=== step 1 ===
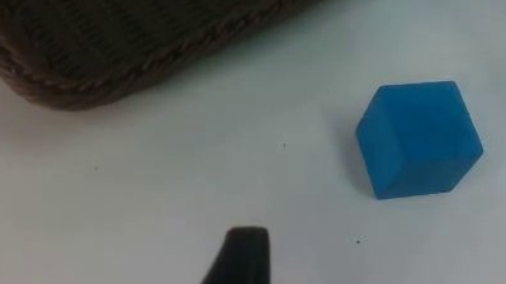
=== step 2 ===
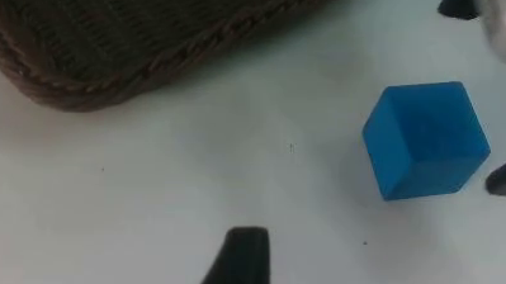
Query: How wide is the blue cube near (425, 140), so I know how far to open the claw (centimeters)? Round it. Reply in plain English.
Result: Around 7cm across.
